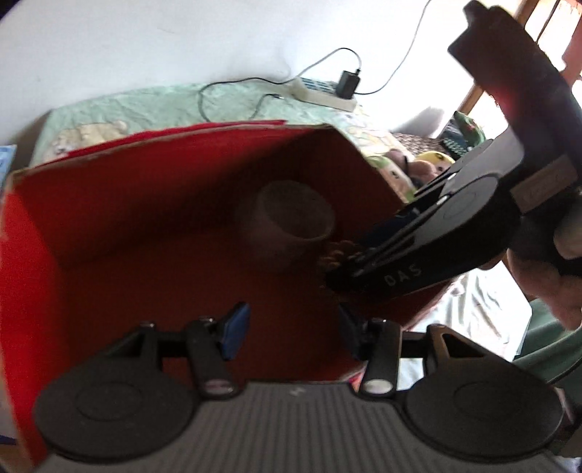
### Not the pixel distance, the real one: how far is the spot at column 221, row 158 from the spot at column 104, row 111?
36.2 centimeters

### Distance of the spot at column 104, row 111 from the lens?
35.3 centimeters

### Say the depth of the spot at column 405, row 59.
73.8 centimeters

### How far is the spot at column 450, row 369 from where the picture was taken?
6.1 centimeters

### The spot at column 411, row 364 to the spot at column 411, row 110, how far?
108.4 centimeters

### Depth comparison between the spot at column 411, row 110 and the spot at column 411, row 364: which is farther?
the spot at column 411, row 110

